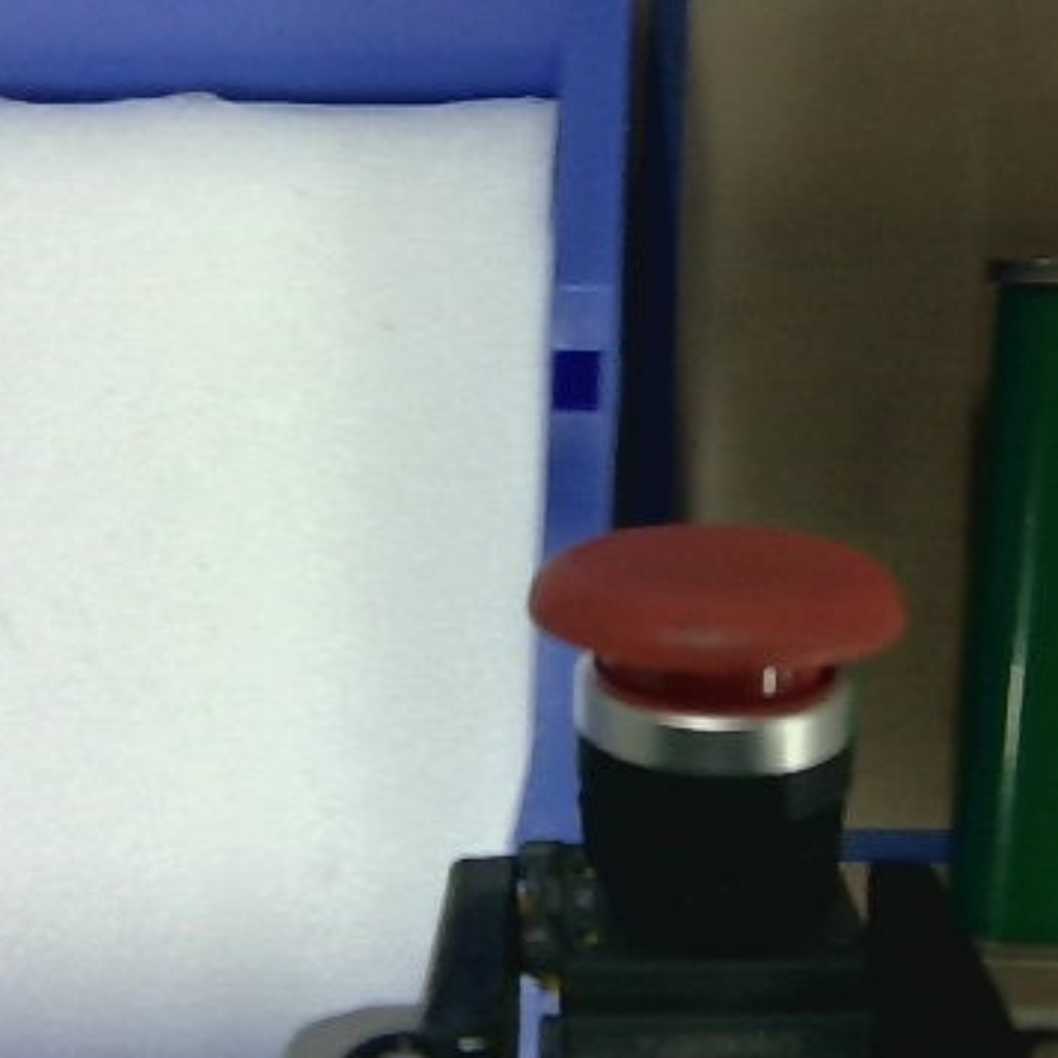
how long is the thing, the red-capped button near (726, 610)
I need it in cm.
3.6
Compute the depth of the red-capped button near (726, 610) in camera coordinates. I need it in cm.
12.8
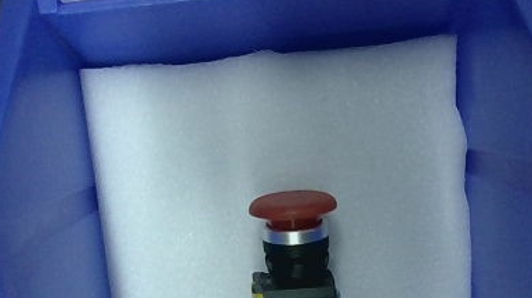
Compute the depth of the red-capped button near (295, 209) in camera coordinates. I need it in cm.
26.5
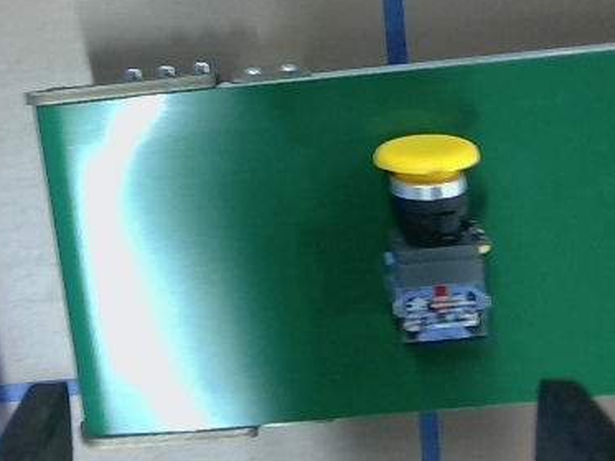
Compute the depth of the yellow-capped button near (421, 157) in camera coordinates. I need it in cm.
30.0
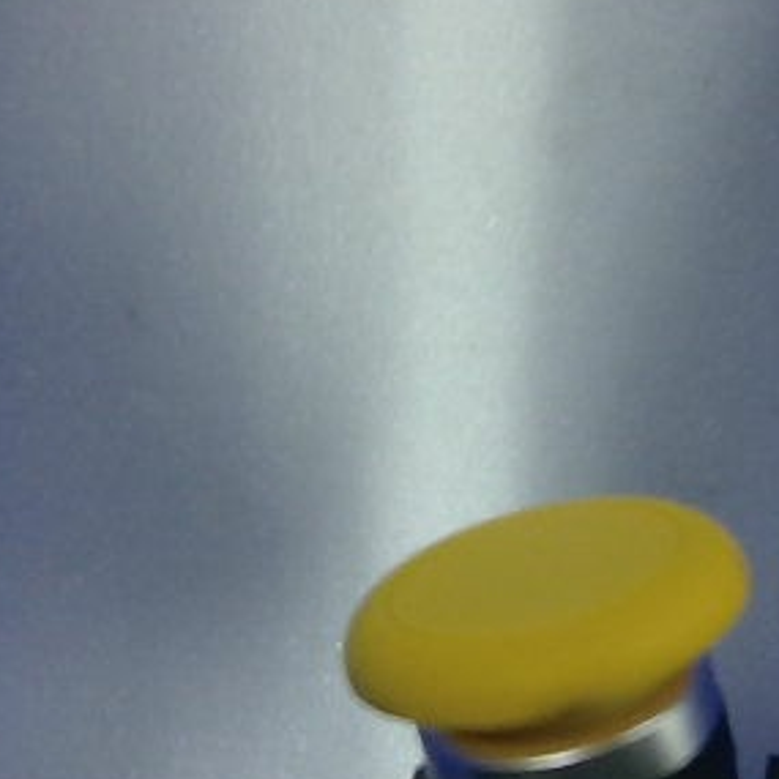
Compute the depth of the yellow button near (545, 624) in camera coordinates. I need it in cm.
12.8
